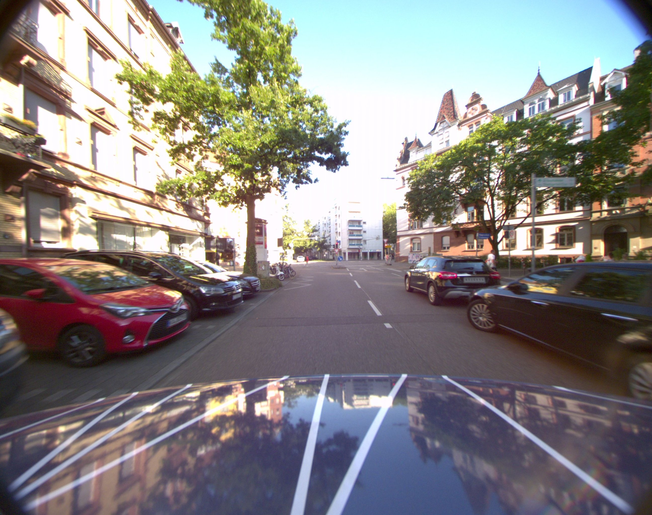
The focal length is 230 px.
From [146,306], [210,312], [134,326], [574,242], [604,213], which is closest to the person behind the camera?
[134,326]

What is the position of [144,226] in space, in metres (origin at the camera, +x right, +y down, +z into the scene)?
(-10.46, -1.91, 13.11)

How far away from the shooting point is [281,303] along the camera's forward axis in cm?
841

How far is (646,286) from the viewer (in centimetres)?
221

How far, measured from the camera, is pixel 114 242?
39.5ft

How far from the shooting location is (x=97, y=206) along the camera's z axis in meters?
10.5

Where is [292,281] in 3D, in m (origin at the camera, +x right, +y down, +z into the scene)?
(-2.37, 1.46, 15.67)

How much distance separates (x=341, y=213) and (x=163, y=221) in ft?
201

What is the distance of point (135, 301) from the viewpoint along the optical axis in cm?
389

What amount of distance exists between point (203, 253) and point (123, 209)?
8144 mm

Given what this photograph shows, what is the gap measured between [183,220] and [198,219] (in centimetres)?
197

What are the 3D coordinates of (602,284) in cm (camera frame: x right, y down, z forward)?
(313, 28, 261)

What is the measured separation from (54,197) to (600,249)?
40.5 meters

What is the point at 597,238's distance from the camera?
22881 millimetres

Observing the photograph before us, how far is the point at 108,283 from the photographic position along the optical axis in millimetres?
4229

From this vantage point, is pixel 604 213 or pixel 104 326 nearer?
pixel 104 326

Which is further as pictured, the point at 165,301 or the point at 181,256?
the point at 181,256

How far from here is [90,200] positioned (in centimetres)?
1029

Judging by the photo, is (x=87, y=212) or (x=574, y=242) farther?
(x=574, y=242)

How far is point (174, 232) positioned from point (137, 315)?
1474 cm

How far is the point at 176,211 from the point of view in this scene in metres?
16.2

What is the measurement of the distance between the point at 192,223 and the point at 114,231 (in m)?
6.24

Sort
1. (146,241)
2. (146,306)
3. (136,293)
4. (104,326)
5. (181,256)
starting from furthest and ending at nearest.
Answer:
(181,256) → (146,241) → (136,293) → (146,306) → (104,326)
